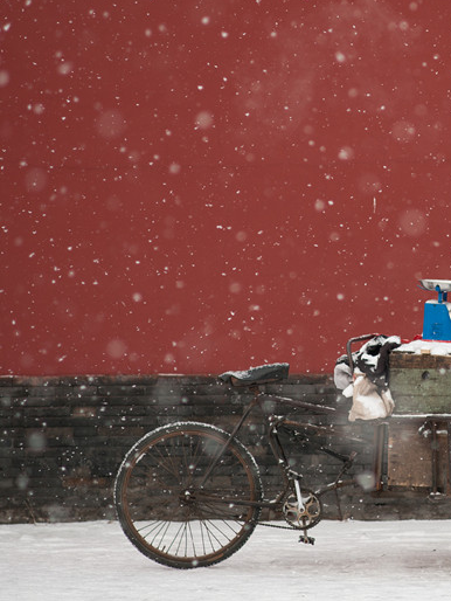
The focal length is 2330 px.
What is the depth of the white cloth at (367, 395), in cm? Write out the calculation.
Opposite edges: (345, 390), (389, 390)
Physical size ≈ 24.3 cm
Apparent size = 389 - 345 = 44 px
Distance = focal length × physical size / apparent size = 2330 × 24.3 / 44 = 1286.8 cm
